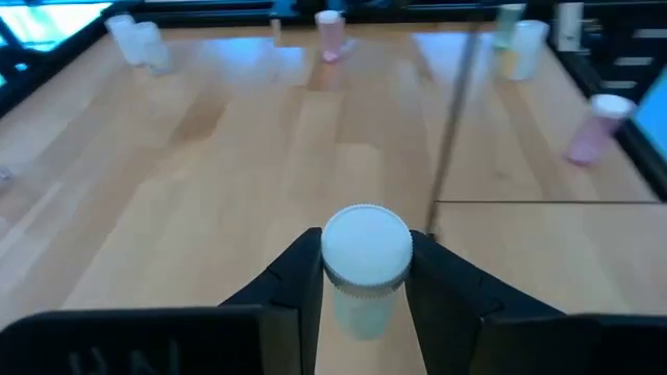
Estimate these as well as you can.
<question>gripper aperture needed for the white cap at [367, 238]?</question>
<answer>2.5 centimetres</answer>
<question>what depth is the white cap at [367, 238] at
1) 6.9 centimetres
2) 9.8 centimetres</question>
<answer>2</answer>
